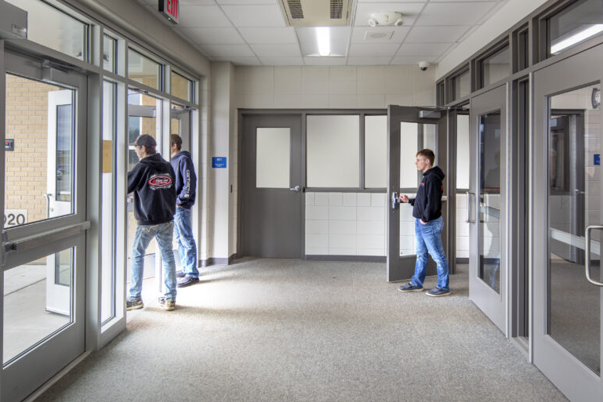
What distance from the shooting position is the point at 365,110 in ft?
18.4

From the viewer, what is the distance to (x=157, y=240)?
3.86 meters

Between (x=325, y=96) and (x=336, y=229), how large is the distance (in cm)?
185

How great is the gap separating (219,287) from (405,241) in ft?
7.08

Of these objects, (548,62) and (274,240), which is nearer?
(548,62)

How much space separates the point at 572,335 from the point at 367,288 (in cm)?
230

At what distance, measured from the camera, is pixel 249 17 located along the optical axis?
373 centimetres

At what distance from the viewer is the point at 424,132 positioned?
486cm

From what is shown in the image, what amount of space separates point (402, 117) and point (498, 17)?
4.81 feet

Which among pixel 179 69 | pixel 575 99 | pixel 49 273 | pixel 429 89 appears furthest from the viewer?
pixel 429 89

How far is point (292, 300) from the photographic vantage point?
13.4 ft

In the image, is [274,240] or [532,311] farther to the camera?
[274,240]

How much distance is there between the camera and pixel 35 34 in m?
2.36

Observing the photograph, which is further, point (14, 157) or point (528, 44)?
point (528, 44)

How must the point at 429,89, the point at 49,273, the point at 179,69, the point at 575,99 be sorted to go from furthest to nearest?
the point at 429,89
the point at 179,69
the point at 49,273
the point at 575,99

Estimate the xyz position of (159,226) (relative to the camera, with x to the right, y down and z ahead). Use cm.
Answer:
(-128, 23, 380)

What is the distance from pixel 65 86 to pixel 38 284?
1233 millimetres

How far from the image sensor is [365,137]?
570 cm

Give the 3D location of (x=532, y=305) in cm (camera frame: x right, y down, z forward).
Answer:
(154, 69, 270)

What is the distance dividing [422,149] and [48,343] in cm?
404

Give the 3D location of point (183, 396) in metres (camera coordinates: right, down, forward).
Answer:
(-0.67, 1.12, 2.43)

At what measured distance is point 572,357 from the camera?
7.50 ft

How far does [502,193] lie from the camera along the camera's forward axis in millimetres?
3166
